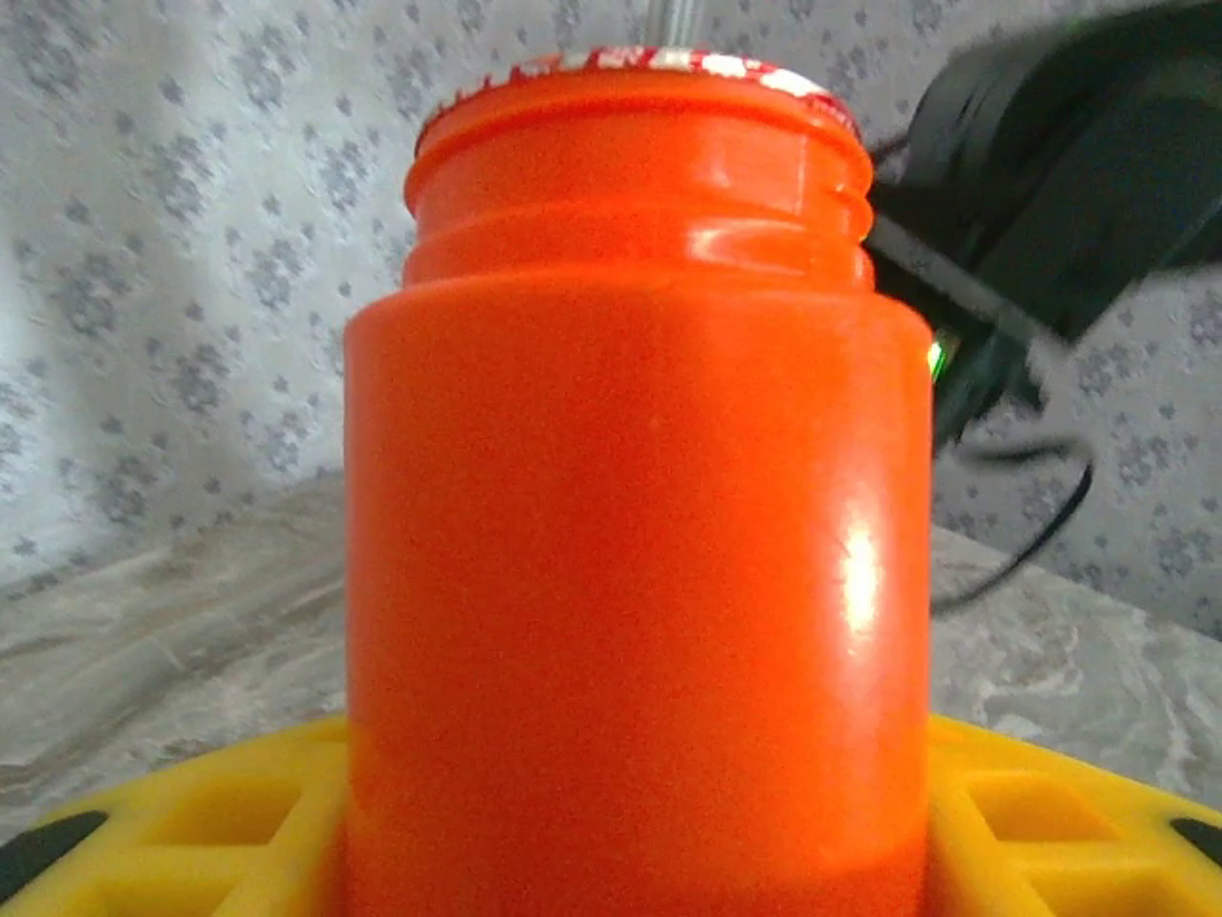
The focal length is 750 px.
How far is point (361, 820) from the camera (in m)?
0.057
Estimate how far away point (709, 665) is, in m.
0.048
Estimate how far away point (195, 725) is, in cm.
37.4
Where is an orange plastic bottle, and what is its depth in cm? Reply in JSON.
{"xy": [638, 390], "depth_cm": 4.6}
